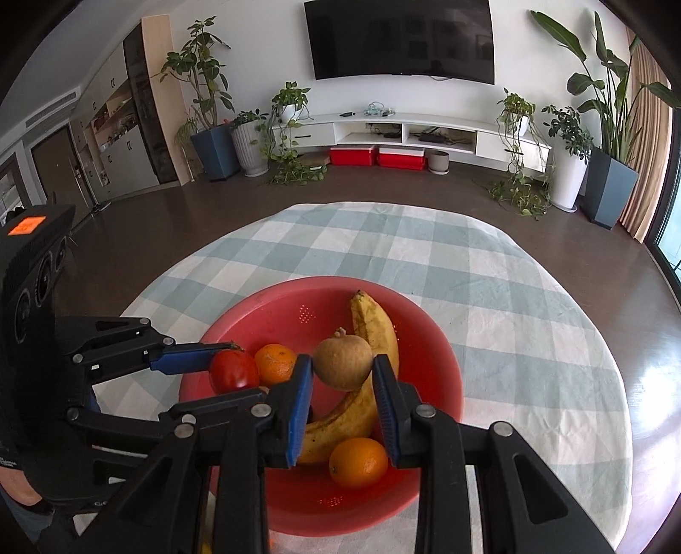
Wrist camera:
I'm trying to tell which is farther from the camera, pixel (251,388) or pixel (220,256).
Farther: pixel (220,256)
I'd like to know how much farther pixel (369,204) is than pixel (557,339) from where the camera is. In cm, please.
Roughly 22.0 cm farther from the camera.
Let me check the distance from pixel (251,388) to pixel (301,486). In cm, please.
About 7.8 cm, straight-line.
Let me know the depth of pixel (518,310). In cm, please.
It's roughly 23.7 cm from the lens.
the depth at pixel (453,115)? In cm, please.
Depth: 145.7 cm.
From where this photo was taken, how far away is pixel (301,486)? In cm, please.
It's about 13.6 cm away.
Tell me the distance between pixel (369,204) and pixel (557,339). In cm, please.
Approximately 34.8 cm.
